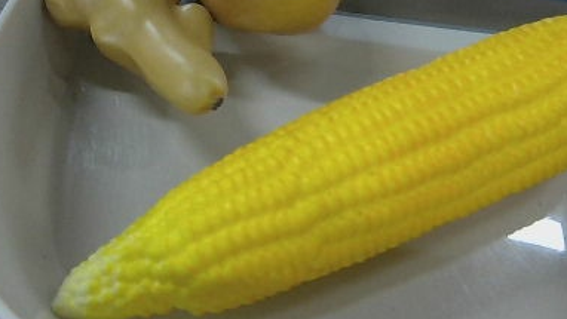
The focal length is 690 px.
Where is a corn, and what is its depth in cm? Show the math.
Position in the image: (438, 140)
Edges: (334, 101), (397, 243)
Size in pixels = √((397 − 334)² + (243 − 101)²) = 155 px
True size ≈ 4.5 cm
Distance = focal length × true size / size in pixels = 690 × 4.5 / 155 = 20.0 cm
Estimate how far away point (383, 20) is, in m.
0.28
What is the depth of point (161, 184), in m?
0.23
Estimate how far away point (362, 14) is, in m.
0.28
